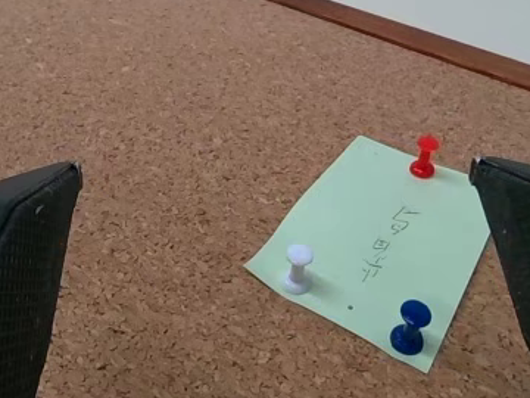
the green note at x=392, y=236 width across (inches): 2.0
closer to viewer the red pushpin at x=421, y=167 vs the blue pushpin at x=414, y=311: blue pushpin
the blue pushpin at x=414, y=311 to the green note at x=392, y=236 straight line (inches): 1.4
